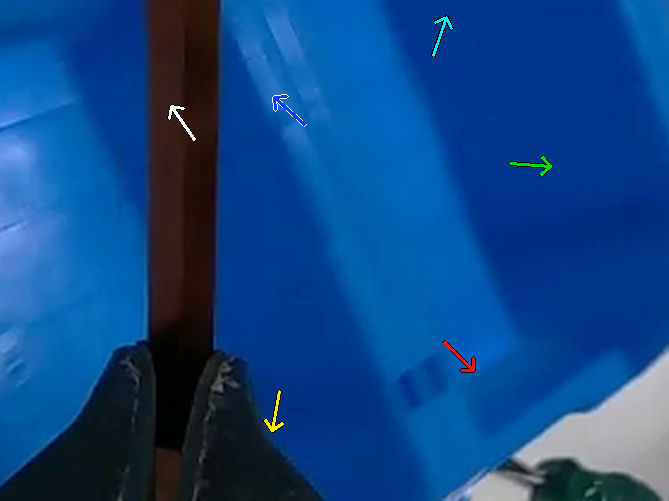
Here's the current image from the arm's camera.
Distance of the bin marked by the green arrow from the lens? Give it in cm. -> 39.3cm
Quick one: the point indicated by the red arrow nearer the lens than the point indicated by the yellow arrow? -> Nope
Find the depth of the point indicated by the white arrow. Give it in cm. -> 12.6cm
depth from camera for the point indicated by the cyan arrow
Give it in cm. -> 40.3cm
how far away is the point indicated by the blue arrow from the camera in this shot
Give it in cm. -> 25.9cm
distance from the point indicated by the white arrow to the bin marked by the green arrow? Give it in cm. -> 28.8cm
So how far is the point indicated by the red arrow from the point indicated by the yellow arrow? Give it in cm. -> 13.0cm
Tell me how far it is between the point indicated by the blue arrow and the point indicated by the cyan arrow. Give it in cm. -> 16.6cm
